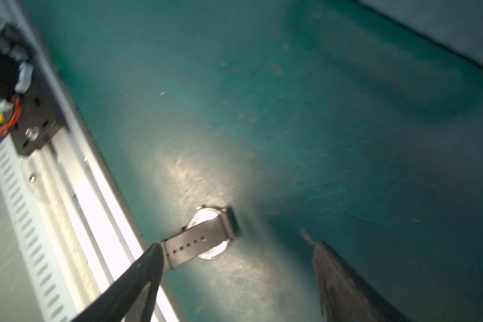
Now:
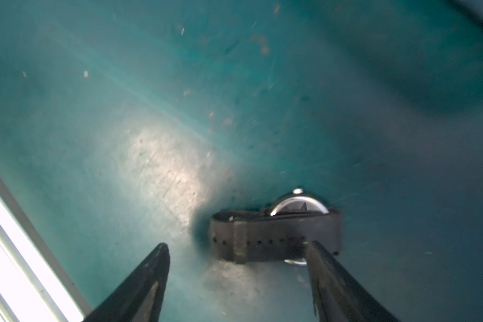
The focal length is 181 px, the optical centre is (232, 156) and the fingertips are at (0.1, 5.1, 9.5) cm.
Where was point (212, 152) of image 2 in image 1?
[240, 141]
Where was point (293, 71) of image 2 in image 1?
[299, 85]
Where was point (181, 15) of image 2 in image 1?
[223, 54]
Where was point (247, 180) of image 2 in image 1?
[265, 161]
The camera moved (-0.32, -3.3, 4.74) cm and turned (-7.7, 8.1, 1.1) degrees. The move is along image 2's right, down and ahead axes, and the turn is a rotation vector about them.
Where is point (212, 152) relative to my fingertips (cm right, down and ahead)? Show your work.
Match in image 1: (240, 141)
Lens distortion: small
Corrected for the turn = (240, 141) rotated by (7.7, -8.1, -1.1) degrees = (214, 116)
Shift in y = 116 - 152 = -36 px
Pixels from centre = 116 - 156 = -40 px
Depth = (focal length * move down - pixels from centre * move ahead) / shift = (181 * (-3.3) - (-40) * 4.74) / (-36) = (-597.3 - (-189.6)) / (-36) = -407.7 / (-36) = 11.3 cm
Right of the camera = (x - centre x) * depth / focal length = (212 - 232) * 11.3 / 181 = -1.2 cm
Down from the camera = (y - centre y) * depth / focal length = (152 - 156) * 11.3 / 181 = -0.2 cm
From the fingertips = (right, down, depth) - fingertips = (-1.2, -0.2, 11.3) - (0.1, 5.1, 9.5) = (-1.3, -5.3, 1.8) cm
Between the fingers? no
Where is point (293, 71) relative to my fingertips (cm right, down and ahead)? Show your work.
Match in image 1: (299, 85)
Lens distortion: small
Corrected for the turn = (299, 85) rotated by (7.7, -8.1, -1.1) degrees = (273, 58)
Shift in x = 273 - 293 = -20 px
Pixels from centre = 273 - 232 = 41 px
Depth = (focal length * move right - pixels from centre * move ahead) / shift = (181 * (-0.32) - 41 * 4.74) / (-20) = (-57.92 - 194.34) / (-20) = -252.26 / (-20) = 12.6 cm
Right of the camera: about 4.2 cm
Down from the camera: about -5.5 cm
From the fingertips = (right, down, depth) - fingertips = (4.2, -5.5, 12.6) - (0.1, 5.1, 9.5) = (4.1, -10.6, 3.1) cm
Between the fingers? no
